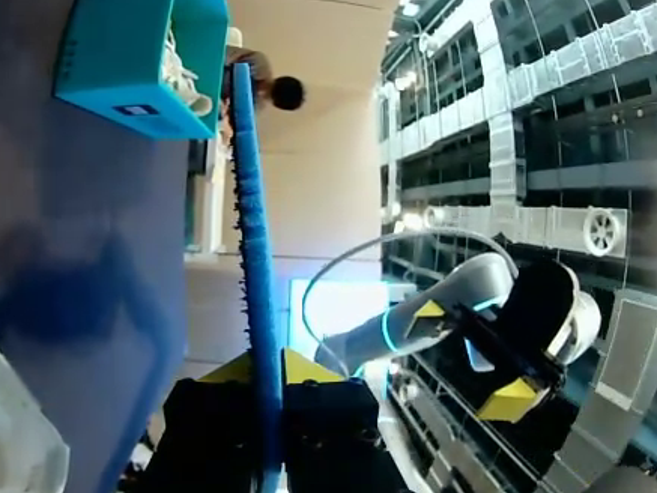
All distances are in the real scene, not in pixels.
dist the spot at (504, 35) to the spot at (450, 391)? Around 6.72 meters.
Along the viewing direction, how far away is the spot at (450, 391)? The spot at (450, 391) sits about 5.70 meters away.
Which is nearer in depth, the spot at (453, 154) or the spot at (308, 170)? The spot at (308, 170) is nearer.
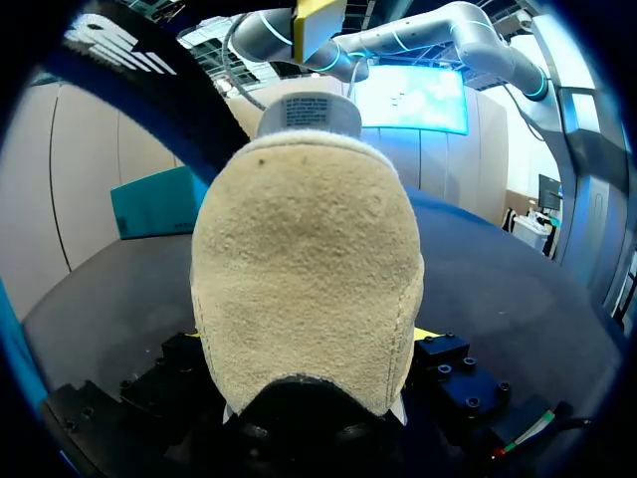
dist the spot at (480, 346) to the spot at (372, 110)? Around 2.03 meters.
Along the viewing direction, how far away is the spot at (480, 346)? The spot at (480, 346) sits about 0.11 meters away.
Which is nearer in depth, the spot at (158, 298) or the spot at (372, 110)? The spot at (158, 298) is nearer.
